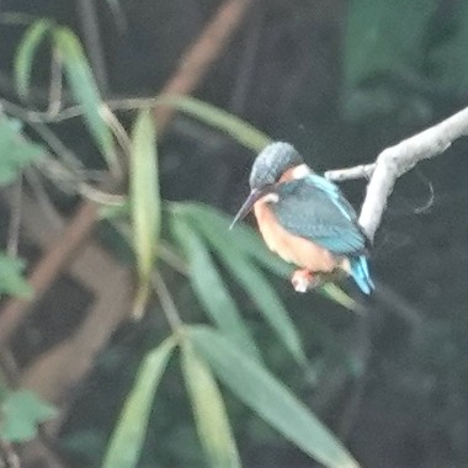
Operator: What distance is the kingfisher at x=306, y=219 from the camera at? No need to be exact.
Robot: It's about 1.3 m away.
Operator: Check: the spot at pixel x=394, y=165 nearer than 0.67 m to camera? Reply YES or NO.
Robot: NO
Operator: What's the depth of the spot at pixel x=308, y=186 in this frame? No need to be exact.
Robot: About 1.3 m.
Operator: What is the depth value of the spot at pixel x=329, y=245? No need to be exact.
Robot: 1.3 m or so.
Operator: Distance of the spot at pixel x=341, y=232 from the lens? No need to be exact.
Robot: 1.3 m, roughly.
